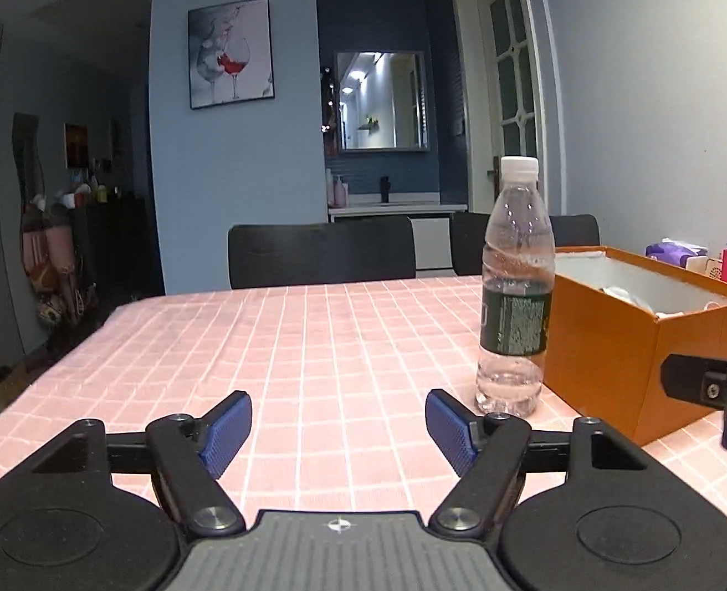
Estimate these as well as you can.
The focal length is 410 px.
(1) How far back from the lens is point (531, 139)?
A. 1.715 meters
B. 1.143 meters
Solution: A
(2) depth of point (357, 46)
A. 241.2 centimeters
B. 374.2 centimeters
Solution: A
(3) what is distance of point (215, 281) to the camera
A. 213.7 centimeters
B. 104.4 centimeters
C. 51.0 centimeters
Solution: A
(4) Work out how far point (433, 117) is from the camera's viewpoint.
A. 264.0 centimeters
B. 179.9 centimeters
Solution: A
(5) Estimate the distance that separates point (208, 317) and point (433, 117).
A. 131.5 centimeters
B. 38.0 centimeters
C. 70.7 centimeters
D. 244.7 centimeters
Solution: D
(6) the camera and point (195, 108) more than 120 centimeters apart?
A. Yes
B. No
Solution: A
